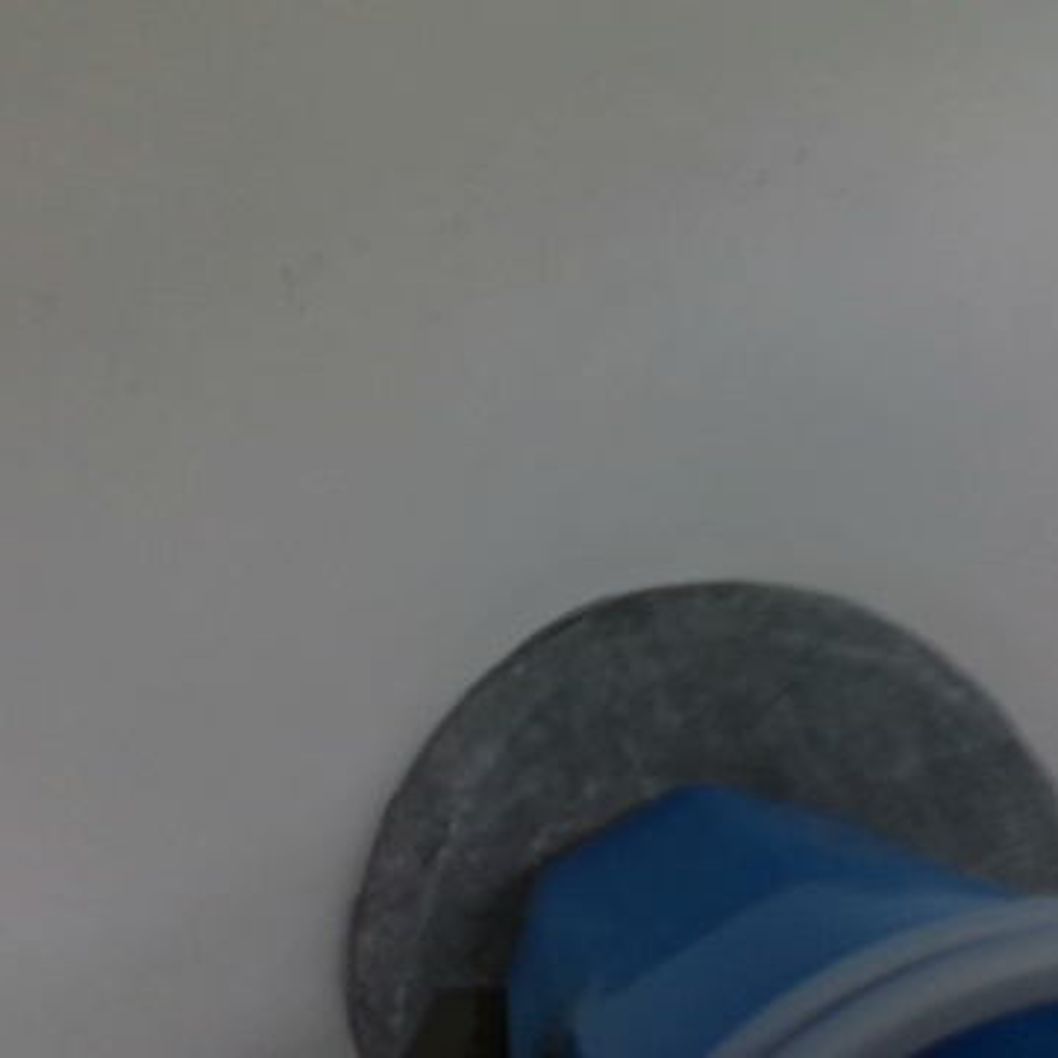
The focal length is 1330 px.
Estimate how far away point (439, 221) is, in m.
0.159
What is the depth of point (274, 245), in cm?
15.8
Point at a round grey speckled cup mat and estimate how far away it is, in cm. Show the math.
Position in the image: (592, 706)
Endpoints: (363, 877), (992, 701)
Apparent size = sqrt((992 - 363)^2 + (877 - 701)^2) = 653 px
Physical size: about 8.3 cm
Depth = focal length * physical size / apparent size = 1330 * 8.3 / 653 = 16.9 cm
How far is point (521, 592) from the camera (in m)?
0.163
